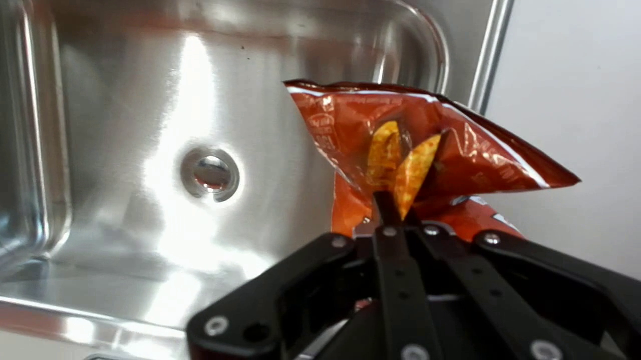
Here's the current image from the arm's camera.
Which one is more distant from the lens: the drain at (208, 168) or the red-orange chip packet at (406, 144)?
the drain

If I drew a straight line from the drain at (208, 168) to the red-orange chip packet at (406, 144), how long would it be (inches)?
9.4 in

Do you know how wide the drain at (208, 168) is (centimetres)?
5.6 cm

